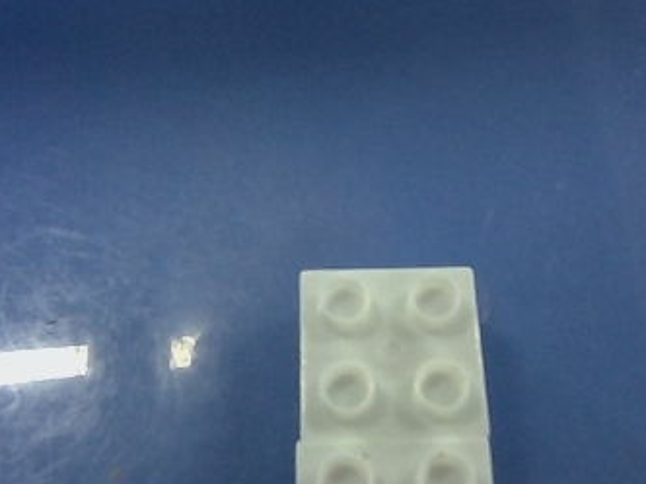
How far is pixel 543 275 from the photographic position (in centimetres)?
18.7

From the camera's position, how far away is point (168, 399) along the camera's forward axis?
17.6 centimetres

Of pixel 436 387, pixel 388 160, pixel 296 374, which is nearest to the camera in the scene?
pixel 436 387

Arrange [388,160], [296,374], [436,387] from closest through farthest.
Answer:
[436,387] → [296,374] → [388,160]

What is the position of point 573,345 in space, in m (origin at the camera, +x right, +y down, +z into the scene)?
(0.050, 0.021, 0.180)

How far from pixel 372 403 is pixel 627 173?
0.086 metres

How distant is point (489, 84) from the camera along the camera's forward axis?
0.686ft

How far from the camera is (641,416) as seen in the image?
0.172 meters

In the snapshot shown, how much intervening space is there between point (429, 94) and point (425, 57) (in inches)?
0.42

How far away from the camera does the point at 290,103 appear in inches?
8.17

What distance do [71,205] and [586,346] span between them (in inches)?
4.42

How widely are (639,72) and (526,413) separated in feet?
0.292

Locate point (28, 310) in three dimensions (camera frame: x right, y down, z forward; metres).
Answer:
(-0.060, 0.014, 0.185)

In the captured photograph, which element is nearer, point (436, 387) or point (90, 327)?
point (436, 387)

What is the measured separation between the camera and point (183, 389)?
17.6 centimetres

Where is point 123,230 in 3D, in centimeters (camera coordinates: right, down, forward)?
(-4.3, -0.2, 19.3)

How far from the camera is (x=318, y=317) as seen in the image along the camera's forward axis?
16.1 centimetres

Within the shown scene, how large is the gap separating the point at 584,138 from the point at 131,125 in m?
0.103

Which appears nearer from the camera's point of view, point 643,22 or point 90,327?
point 90,327

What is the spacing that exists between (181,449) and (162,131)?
0.073 m

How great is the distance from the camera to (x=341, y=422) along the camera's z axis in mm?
152

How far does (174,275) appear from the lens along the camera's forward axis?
7.40 inches

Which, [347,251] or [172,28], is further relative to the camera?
[172,28]
